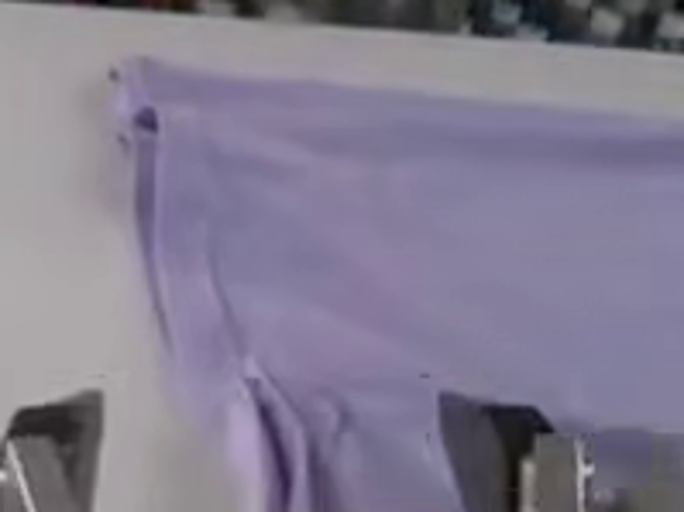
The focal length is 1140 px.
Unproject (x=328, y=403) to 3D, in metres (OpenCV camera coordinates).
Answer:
(-0.005, 0.039, 0.315)

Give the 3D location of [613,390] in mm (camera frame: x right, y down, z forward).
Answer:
(79, 39, 351)

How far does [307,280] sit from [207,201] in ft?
0.154

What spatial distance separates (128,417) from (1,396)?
0.034 metres

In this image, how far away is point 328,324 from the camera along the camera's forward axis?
1.135 ft

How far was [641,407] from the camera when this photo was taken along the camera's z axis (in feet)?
1.141

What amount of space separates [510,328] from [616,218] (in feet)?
0.309

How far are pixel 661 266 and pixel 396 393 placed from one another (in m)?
0.138

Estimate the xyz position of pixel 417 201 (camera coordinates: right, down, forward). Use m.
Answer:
(0.026, -0.020, 0.413)

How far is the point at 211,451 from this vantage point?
29.4cm

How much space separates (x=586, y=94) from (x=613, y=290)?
160 millimetres

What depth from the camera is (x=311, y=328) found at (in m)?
0.342

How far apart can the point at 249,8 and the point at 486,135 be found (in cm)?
72.8

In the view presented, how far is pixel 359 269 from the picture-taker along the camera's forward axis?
373mm

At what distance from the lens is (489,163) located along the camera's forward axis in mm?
445

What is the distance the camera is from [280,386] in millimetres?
316

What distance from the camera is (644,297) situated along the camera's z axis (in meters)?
0.400

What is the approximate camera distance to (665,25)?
1.224m
